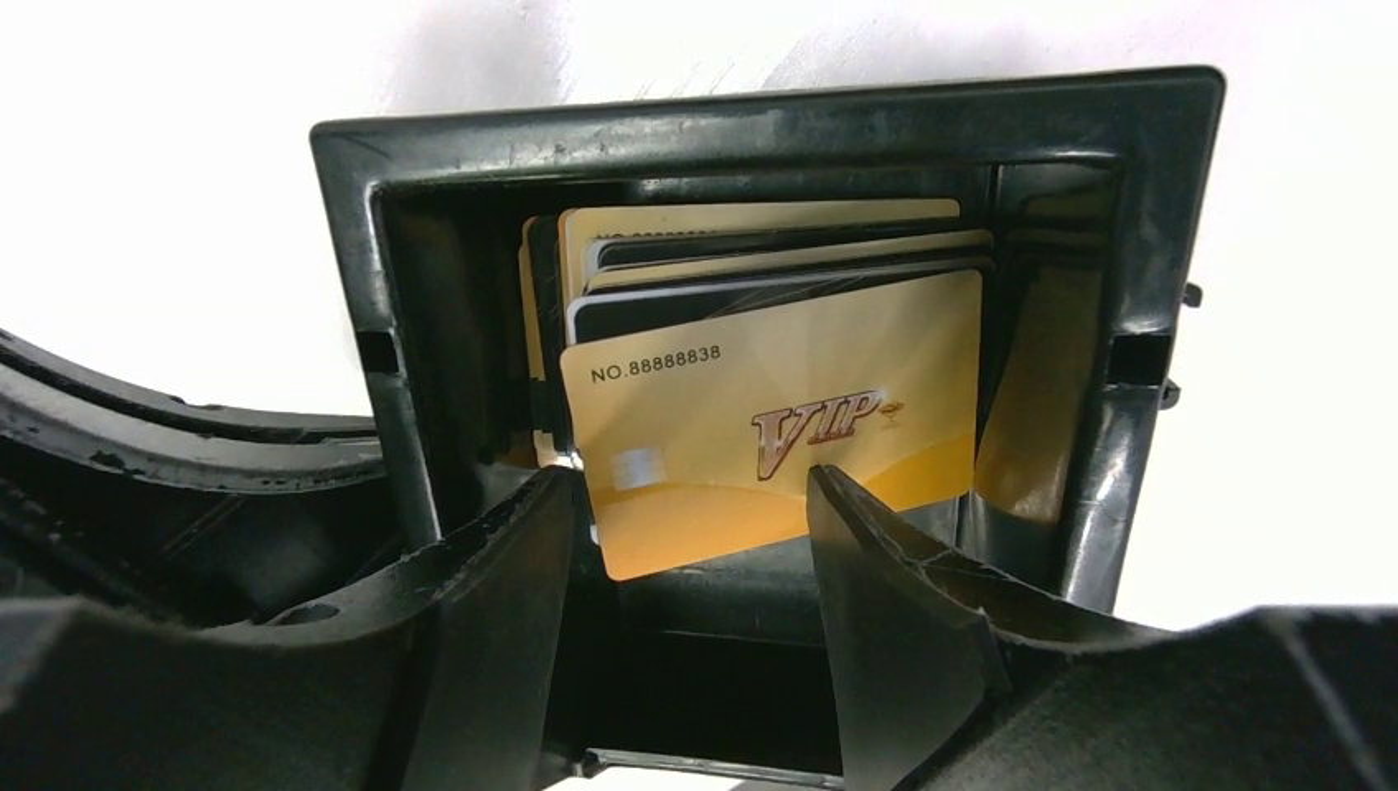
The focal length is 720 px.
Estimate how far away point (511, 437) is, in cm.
14.8
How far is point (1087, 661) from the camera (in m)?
0.044
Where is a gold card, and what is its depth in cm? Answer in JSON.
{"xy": [721, 402], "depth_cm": 13.5}
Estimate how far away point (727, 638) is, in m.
0.221
